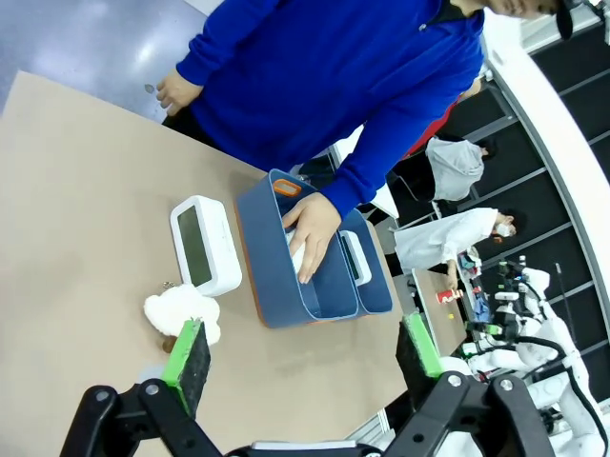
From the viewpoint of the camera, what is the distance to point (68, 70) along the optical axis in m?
1.220

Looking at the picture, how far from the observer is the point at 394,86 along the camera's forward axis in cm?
61.8

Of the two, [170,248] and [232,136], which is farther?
[232,136]

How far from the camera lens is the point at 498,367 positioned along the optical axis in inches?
67.00

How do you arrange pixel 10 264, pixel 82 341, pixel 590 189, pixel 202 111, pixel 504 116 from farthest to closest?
pixel 504 116
pixel 590 189
pixel 202 111
pixel 82 341
pixel 10 264

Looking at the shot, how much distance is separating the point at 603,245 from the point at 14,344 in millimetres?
5007

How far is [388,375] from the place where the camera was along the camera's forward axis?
0.878 metres

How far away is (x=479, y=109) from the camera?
13.964ft

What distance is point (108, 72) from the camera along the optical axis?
1433 millimetres

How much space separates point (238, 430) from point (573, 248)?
189.95 inches

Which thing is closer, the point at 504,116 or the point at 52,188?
the point at 52,188

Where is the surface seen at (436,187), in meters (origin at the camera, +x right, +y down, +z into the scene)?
(1.232, -0.437, 3.067)

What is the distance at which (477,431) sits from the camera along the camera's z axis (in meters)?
0.089

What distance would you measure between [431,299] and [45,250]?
7.042ft

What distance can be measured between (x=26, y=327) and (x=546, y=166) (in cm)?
498.2

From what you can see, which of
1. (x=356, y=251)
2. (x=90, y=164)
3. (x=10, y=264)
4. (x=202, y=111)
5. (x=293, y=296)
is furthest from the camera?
(x=356, y=251)

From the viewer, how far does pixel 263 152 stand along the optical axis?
78.6cm

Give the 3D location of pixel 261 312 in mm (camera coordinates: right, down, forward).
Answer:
(-71, 131, 558)

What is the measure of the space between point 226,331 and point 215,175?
285mm

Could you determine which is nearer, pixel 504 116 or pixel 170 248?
pixel 170 248

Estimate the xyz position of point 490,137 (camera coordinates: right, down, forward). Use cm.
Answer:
(258.0, -133.6, 420.5)

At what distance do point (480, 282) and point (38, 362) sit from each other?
496.7cm

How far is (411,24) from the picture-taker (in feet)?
1.677
